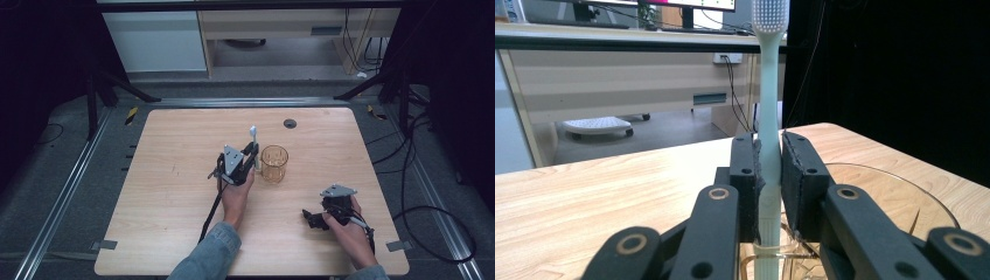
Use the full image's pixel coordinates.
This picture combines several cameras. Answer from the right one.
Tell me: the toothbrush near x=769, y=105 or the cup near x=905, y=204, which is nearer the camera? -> The toothbrush.
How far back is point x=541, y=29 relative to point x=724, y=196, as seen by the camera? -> ~90.0 cm.
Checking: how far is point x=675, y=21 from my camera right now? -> ~166.3 cm.
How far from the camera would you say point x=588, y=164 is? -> ~33.7 cm.
